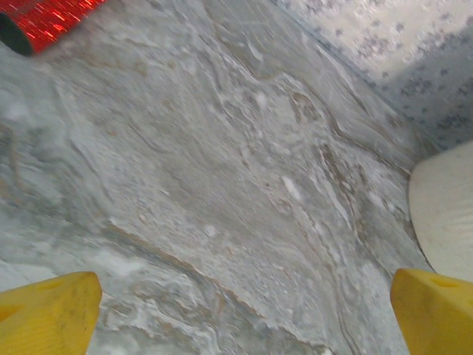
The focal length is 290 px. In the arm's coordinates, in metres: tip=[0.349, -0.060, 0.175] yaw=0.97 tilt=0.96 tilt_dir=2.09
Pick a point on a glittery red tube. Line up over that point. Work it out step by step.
Glittery red tube: pixel (32, 25)
Spot straight below the gripper: (133, 290)
Error right in the image ≈ -0.102 m
Error up in the image ≈ 0.176 m
Image right, in the arm's axes = (cos(yaw), sin(yaw)) = (cos(0.97), sin(0.97)) = (0.565, 0.825)
Image up, in the arm's axes = (-sin(yaw), cos(yaw)) = (-0.825, 0.565)
Move = error right × image right + error up × image up = -0.102 × (0.565, 0.825) + 0.176 × (-0.825, 0.565) = (-0.203, 0.015) m
New position = tip + move = (0.349, -0.060) + (-0.203, 0.015) = (0.146, -0.045) m
Distance to move = √((-0.203)² + 0.015²) = 0.204 m
Lined up before moving (within 0.02 m)? 0.204 ≥ 0.02, so no
